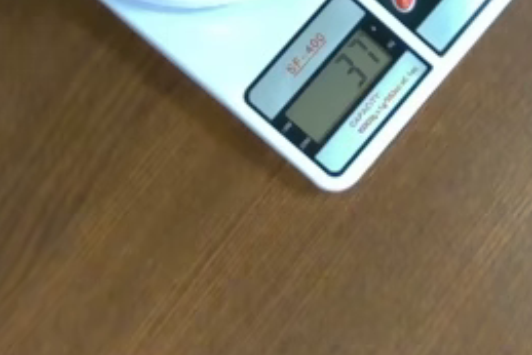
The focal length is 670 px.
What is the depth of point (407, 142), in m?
0.31
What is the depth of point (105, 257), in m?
0.30
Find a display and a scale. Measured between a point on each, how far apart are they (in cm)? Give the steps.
Display: at (348, 76), depth ≈ 29.7 cm
Scale: at (319, 23), depth ≈ 29.6 cm
Offset in the image plane ≈ 2.7 cm
Depth offset = 29.7 - 29.6 = 0.1 cm
Straight-line distance = sqrt(offset in the image plane^2 + depth offset^2) = sqrt(2.7^2 + 0.1^2) = 2.7 cm
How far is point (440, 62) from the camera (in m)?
0.30
